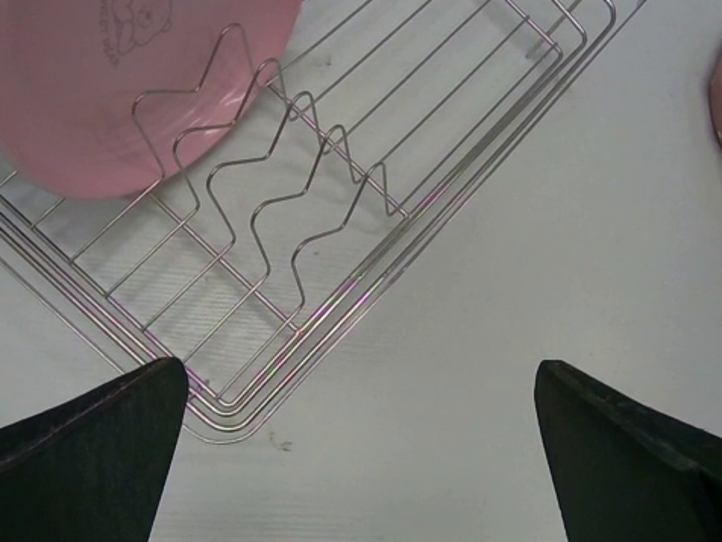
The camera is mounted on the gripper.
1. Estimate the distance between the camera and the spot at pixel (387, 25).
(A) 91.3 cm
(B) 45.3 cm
B
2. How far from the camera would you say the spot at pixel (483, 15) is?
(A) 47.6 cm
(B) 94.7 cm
A
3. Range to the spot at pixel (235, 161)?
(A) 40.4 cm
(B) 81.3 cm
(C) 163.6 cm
A
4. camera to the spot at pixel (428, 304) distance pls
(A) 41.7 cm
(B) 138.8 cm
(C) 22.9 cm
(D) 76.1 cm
A
